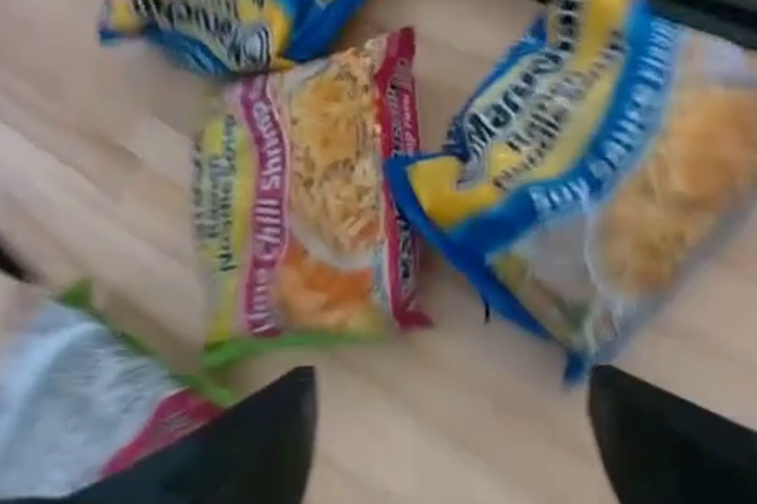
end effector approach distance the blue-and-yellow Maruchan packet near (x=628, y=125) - 9.7 cm
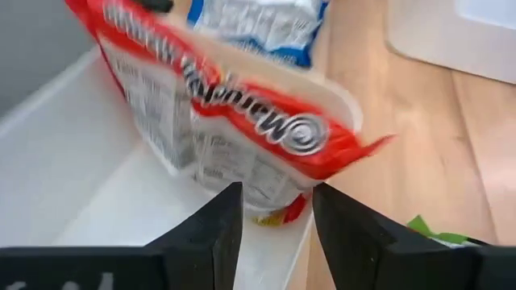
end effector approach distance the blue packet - 18.3 cm
